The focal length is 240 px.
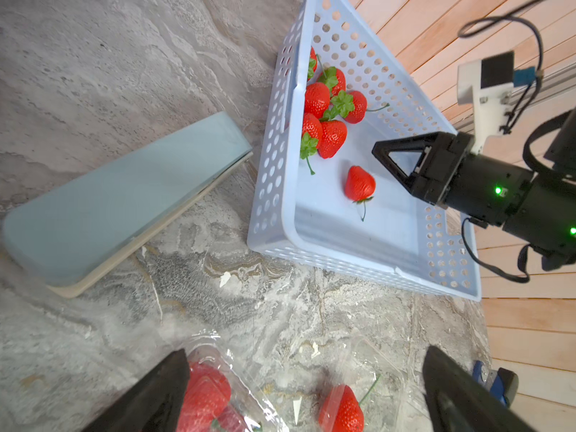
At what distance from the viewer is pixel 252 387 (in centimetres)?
20.0

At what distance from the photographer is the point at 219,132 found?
173 mm

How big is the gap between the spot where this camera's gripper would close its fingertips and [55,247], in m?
0.109

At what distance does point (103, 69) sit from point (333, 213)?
237 mm

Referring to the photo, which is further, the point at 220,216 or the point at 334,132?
the point at 334,132

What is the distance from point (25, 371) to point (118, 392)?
0.046 m

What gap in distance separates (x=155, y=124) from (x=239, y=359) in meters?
0.188

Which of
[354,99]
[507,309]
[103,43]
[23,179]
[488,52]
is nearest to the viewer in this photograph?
[23,179]

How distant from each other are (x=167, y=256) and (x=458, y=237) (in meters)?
0.380

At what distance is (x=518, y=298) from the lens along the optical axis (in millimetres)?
538

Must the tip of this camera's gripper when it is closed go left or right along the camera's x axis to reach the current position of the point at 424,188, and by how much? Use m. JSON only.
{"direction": "right", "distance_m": 0.131}

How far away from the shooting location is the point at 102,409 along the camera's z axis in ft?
0.488

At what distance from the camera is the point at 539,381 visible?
0.493 m

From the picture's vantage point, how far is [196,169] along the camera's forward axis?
154mm

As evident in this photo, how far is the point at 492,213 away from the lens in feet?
0.683

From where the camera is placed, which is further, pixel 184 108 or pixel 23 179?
pixel 184 108

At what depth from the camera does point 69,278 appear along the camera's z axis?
108 millimetres

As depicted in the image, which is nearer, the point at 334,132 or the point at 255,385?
the point at 255,385

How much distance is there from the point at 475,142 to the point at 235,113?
237 millimetres

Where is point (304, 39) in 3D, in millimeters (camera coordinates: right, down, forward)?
(14, -132, 196)

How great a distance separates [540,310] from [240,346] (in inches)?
27.17

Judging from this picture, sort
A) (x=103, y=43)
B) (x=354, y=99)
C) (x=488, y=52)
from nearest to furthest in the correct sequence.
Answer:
(x=103, y=43), (x=354, y=99), (x=488, y=52)

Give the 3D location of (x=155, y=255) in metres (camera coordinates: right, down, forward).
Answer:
(-0.095, 0.027, 0.181)

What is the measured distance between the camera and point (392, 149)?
268 millimetres

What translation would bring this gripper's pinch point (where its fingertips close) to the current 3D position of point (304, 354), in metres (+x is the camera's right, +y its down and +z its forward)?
(0.010, 0.075, 0.140)

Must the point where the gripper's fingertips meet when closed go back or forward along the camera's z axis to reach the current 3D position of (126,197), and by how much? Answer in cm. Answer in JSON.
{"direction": "forward", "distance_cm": 3.1}

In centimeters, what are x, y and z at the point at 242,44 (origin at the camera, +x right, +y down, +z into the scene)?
(-4.8, -17.2, 26.6)
